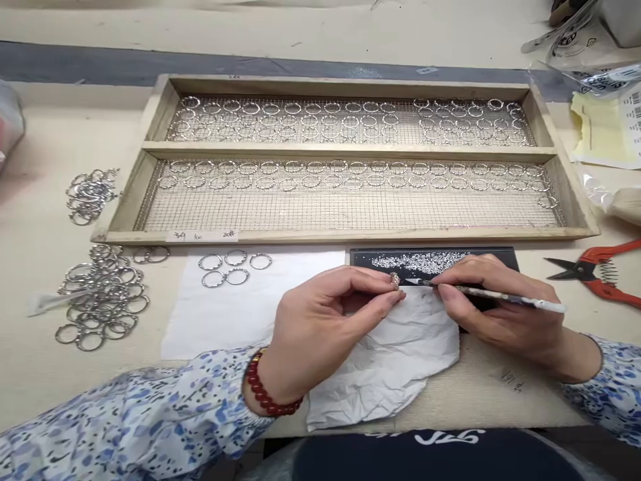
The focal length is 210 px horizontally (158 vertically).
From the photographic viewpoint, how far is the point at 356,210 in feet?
0.746

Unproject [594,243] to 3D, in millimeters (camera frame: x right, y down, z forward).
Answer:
(308, 5, 171)

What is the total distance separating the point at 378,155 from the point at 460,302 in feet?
0.697

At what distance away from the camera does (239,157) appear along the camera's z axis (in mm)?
273

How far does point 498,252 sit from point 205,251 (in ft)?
1.004

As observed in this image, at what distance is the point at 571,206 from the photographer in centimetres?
17.1

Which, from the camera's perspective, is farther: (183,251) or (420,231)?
(183,251)

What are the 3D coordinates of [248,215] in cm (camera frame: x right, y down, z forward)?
(-7.2, -3.5, 24.8)

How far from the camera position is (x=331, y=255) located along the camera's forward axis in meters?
0.221

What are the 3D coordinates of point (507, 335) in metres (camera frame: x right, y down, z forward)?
(0.126, 0.086, 0.118)

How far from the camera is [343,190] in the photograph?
0.236m

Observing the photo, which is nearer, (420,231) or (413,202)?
(420,231)

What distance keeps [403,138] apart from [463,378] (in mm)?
344

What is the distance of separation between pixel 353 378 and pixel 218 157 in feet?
1.080

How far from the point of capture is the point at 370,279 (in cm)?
15.9

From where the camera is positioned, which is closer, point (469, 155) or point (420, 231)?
point (420, 231)

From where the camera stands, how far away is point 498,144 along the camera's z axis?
0.726 ft

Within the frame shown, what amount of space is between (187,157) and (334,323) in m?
0.292

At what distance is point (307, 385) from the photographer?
5.40 inches

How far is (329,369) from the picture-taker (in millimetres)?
140

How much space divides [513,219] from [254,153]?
30.7 cm
